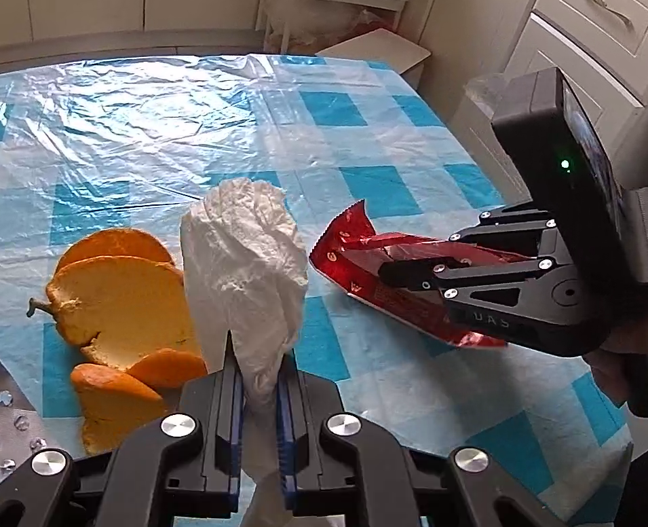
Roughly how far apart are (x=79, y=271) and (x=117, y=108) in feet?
0.653

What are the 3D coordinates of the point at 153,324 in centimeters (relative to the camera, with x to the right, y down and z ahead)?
(-8.8, 3.3, 20.5)

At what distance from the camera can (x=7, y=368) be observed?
0.561 ft

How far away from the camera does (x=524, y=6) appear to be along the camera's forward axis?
71.8 centimetres

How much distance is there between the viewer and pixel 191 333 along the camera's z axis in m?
0.215

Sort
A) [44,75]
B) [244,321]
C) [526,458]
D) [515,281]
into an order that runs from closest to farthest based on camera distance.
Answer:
[244,321] → [515,281] → [526,458] → [44,75]

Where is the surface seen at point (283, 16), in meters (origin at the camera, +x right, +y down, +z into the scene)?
(-0.093, -0.702, 1.045)

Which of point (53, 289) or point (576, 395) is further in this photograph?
point (576, 395)

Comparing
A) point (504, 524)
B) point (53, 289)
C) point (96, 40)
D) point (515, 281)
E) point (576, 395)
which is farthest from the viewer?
point (96, 40)

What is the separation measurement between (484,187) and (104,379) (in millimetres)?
356

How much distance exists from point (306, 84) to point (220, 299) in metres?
0.355

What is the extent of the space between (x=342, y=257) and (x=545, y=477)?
20.0 centimetres

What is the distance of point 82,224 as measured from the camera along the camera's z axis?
0.239 metres

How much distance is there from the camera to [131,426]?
16.9cm

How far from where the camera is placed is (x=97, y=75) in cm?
33.2

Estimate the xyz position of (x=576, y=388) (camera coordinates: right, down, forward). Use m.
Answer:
(0.193, 0.094, 0.263)

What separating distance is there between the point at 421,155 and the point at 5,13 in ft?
4.243

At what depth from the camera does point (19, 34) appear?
89.5 cm

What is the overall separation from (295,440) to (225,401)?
0.77 inches

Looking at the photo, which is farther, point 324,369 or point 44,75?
point 44,75

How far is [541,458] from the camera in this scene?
224 mm

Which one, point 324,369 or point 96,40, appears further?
point 96,40

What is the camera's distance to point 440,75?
1039mm
